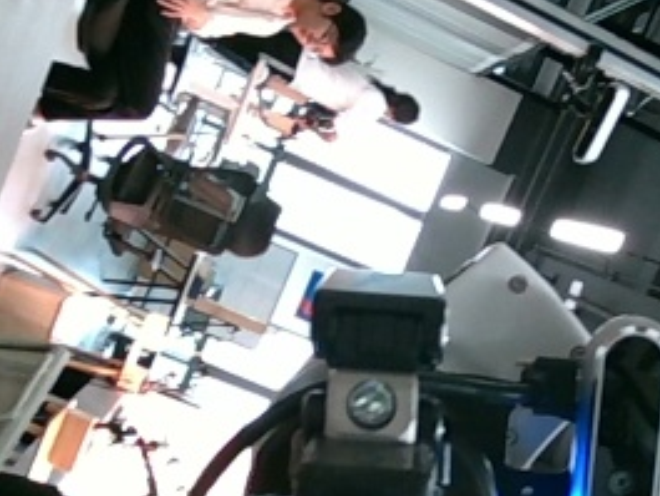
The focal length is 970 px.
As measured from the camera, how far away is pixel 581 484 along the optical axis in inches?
12.98

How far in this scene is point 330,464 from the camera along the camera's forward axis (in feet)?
0.810

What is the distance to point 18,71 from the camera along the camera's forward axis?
48.32 inches

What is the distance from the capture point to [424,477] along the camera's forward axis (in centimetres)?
24.9

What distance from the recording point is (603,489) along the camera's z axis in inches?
13.13

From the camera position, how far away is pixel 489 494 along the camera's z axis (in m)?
0.324

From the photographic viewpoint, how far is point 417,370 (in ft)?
0.905

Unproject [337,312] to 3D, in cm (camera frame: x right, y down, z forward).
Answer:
(0.2, 1.8, 26.7)

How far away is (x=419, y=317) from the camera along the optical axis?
266mm

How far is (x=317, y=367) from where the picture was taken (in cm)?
35.0
